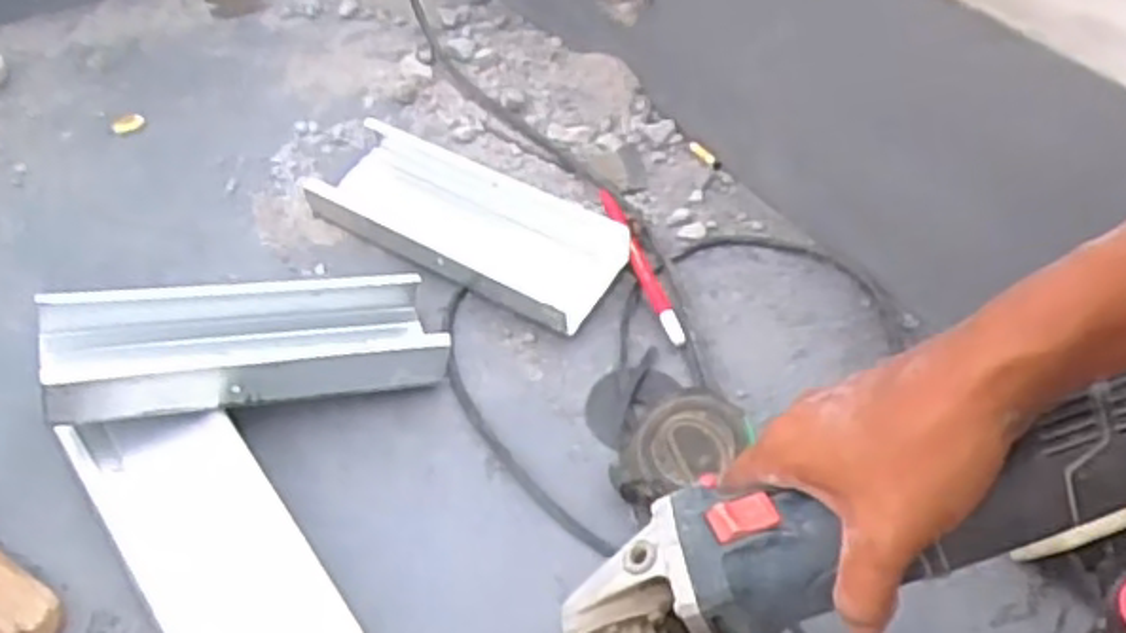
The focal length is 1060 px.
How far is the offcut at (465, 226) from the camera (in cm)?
71.9
